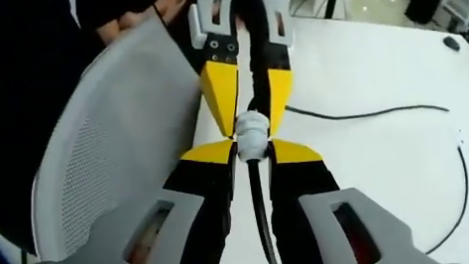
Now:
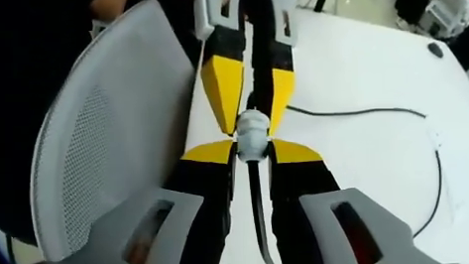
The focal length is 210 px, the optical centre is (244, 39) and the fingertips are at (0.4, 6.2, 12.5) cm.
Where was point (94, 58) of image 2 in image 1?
[97, 74]
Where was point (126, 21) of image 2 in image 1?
[128, 37]
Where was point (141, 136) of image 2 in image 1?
[147, 144]
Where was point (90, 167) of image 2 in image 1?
[94, 175]
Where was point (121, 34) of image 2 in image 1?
[124, 50]
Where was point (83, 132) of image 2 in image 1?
[87, 142]
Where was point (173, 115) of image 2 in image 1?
[181, 125]
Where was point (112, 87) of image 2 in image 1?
[117, 101]
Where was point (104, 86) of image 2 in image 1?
[108, 100]
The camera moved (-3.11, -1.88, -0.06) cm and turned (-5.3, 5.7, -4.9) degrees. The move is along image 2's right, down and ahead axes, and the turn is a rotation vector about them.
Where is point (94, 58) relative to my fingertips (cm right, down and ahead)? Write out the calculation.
Same point in image 1: (97, 74)
Lens distortion: too large to triangulate
Estimated depth ≈ 20.4 cm
Right of the camera ≈ -18.0 cm
Down from the camera ≈ 2.3 cm
Offset = (right, down, depth) − fingertips = (-18.0, 2.3, 20.4) − (0.4, 6.2, 12.5) = (-18.4, -3.9, 7.9) cm
If I closed now, would that point be between the fingertips? no
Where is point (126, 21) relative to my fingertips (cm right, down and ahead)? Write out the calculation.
Same point in image 1: (128, 37)
Lens distortion: noticeable, but triangulation still works here
Corrected for the turn = (128, 37) rotated by (5.3, -5.7, 4.9) degrees = (100, 5)
Parallax in x = 100 − 126 = -26 px
Pixels from centre = 100 − 244 = -144 px
Depth = (focal length × move right − pixels from centre × move ahead) / parallax = (210 × (-3.11) − (-144) × (-0.06)) / (-26) = (-653.1 − 8.64) / (-26) = -661.74 / (-26) = 25.5 cm
Right of the camera ≈ -16.2 cm
Down from the camera ≈ -2.5 cm
Offset = (right, down, depth) − fingertips = (-16.2, -2.5, 25.5) − (0.4, 6.2, 12.5) = (-16.6, -8.7, 13.0) cm
If I closed now, would that point be between the fingertips? no
